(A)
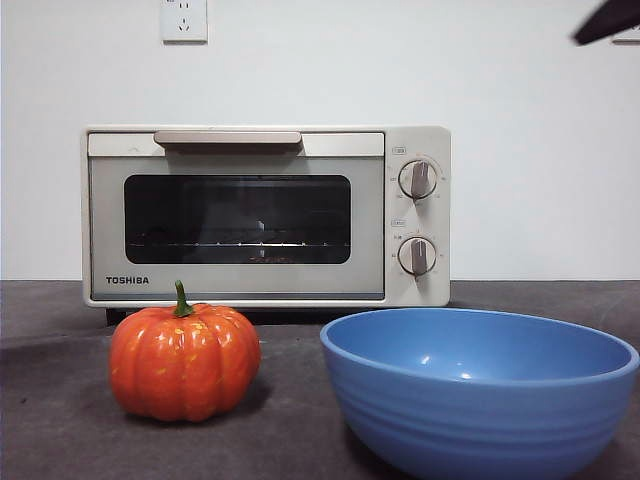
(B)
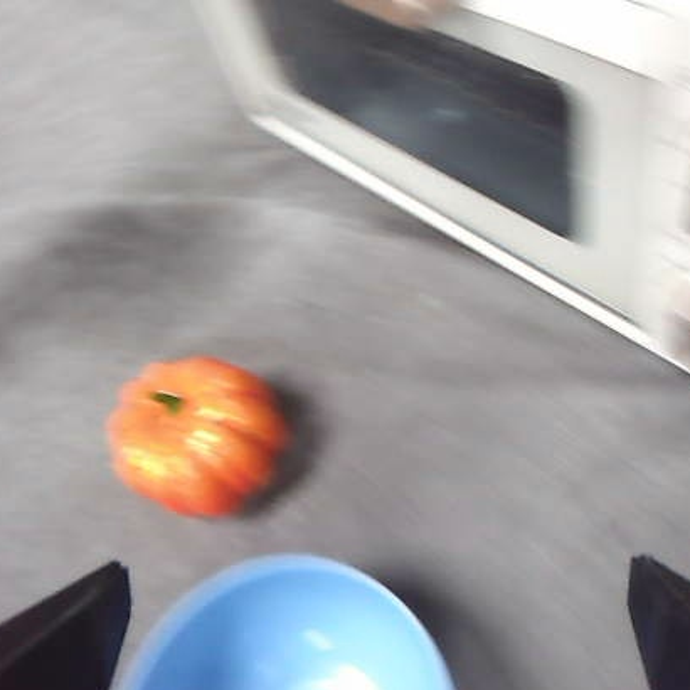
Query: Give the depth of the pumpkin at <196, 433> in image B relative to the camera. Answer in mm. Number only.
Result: 369
